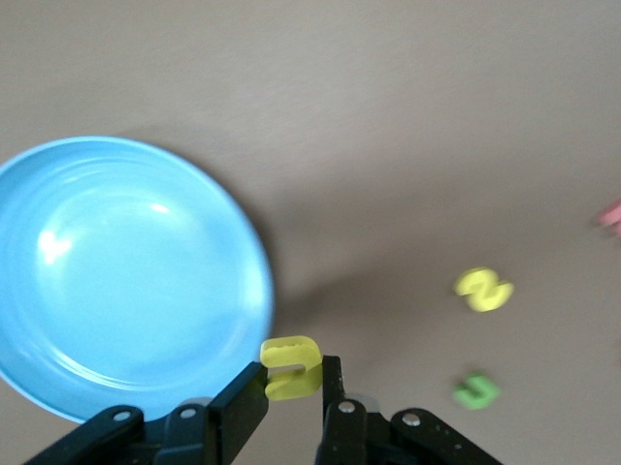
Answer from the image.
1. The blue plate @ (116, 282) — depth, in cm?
25.2 centimeters
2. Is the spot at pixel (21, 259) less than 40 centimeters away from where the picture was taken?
yes
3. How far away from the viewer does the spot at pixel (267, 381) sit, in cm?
15.0 centimeters
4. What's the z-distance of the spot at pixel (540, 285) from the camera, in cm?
26.5 centimeters
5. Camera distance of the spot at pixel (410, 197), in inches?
9.9 inches
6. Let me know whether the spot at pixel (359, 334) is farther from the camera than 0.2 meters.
yes
